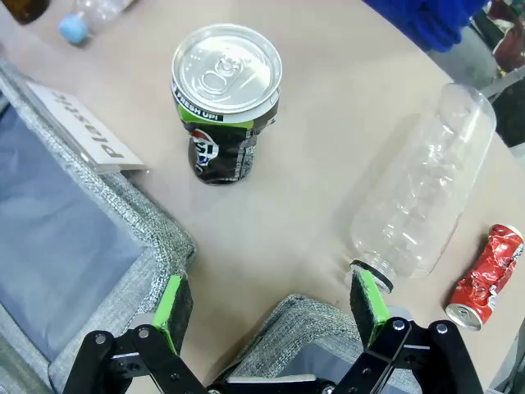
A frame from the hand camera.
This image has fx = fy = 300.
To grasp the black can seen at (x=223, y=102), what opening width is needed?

5.1 cm

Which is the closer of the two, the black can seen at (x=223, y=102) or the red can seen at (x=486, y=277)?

the black can

